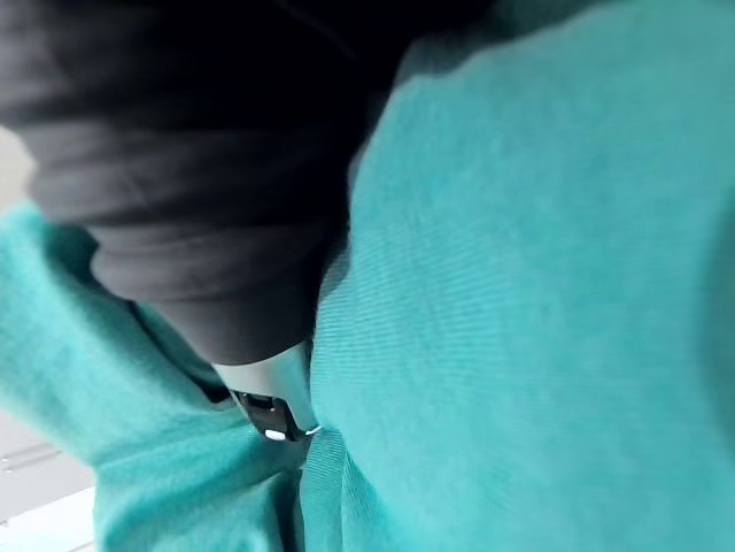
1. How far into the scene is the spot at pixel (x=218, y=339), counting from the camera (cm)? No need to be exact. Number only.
7
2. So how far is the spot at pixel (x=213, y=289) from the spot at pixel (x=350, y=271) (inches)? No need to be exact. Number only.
1
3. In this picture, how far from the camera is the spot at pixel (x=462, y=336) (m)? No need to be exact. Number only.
0.05
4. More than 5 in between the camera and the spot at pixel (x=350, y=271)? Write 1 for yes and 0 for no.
0
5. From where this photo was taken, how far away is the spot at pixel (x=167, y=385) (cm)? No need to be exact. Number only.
8
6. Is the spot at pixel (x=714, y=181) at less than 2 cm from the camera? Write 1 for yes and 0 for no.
0
